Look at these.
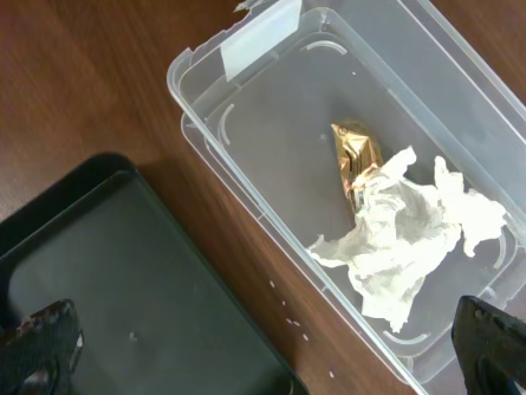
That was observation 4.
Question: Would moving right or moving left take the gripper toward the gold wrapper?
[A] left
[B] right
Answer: [B]

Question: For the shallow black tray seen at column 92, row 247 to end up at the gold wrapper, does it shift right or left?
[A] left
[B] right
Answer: [B]

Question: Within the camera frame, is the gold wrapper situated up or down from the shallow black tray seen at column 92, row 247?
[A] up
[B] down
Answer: [A]

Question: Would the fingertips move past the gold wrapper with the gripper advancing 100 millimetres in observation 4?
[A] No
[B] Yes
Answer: [A]

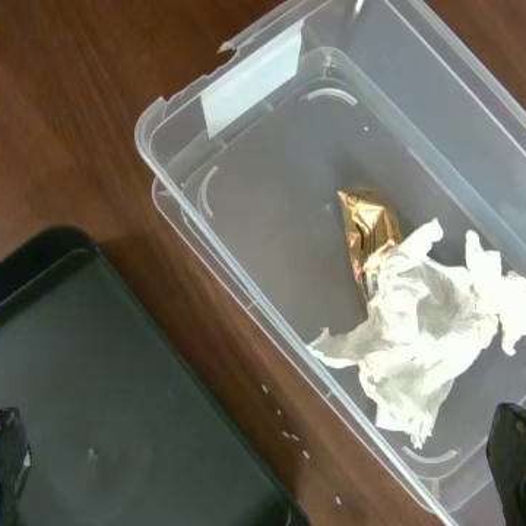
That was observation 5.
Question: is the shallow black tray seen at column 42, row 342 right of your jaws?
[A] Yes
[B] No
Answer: [B]

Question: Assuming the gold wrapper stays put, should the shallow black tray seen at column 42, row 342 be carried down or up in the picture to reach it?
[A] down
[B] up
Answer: [B]

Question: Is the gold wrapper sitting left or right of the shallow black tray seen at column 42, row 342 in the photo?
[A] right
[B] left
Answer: [A]

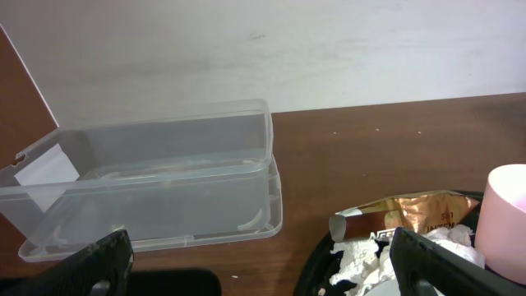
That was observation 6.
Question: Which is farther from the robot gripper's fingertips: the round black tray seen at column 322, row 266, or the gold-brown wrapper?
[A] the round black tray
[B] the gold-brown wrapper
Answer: [B]

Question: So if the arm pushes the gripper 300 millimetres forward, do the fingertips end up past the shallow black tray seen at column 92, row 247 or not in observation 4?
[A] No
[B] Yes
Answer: [B]

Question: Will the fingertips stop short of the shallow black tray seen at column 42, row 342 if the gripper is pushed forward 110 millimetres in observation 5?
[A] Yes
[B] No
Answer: [A]

